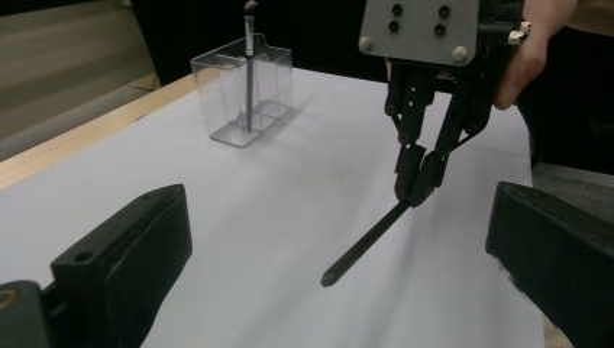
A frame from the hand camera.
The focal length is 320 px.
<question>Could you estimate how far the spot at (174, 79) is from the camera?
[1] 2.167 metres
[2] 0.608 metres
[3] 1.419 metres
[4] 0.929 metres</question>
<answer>3</answer>
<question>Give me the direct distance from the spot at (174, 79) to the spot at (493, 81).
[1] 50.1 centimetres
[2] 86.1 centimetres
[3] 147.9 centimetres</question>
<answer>3</answer>
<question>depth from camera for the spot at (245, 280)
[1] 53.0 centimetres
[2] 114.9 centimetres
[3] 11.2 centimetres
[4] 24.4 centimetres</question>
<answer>4</answer>
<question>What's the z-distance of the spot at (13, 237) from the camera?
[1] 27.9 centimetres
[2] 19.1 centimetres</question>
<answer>1</answer>
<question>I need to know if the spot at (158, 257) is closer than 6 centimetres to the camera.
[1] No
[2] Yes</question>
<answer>1</answer>
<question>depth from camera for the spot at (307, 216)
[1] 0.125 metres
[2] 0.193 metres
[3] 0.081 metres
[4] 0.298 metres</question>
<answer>4</answer>
